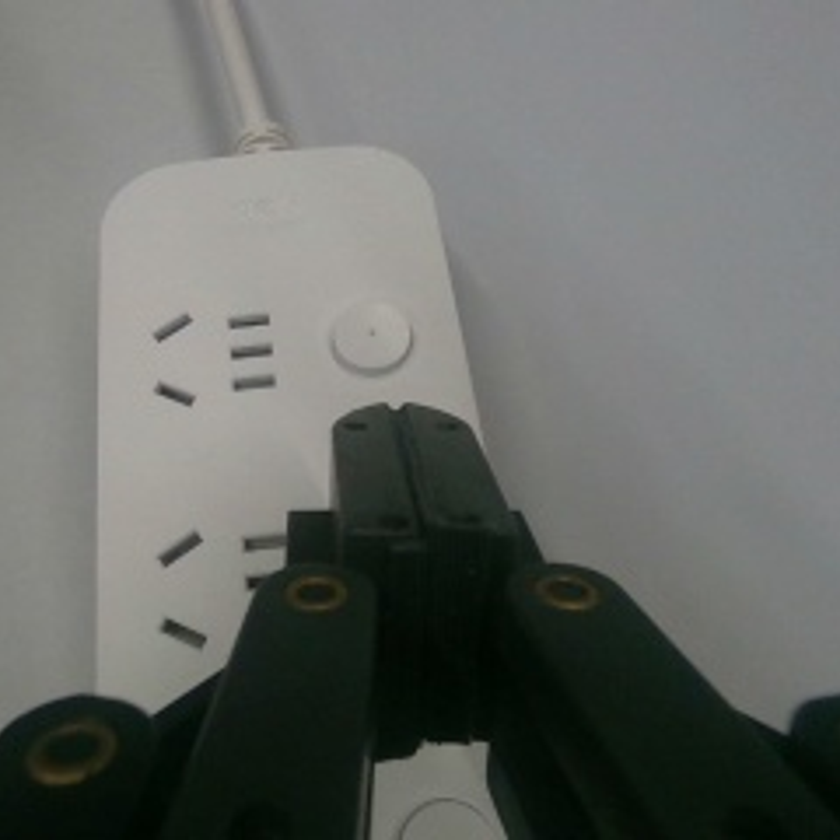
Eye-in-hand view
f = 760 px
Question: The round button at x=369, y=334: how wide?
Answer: ~1.5 cm.

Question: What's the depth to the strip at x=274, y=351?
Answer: ~14.0 cm.

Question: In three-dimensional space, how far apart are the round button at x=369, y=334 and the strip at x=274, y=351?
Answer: ~1.8 cm.

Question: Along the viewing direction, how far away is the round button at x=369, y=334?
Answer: ~13.9 cm.

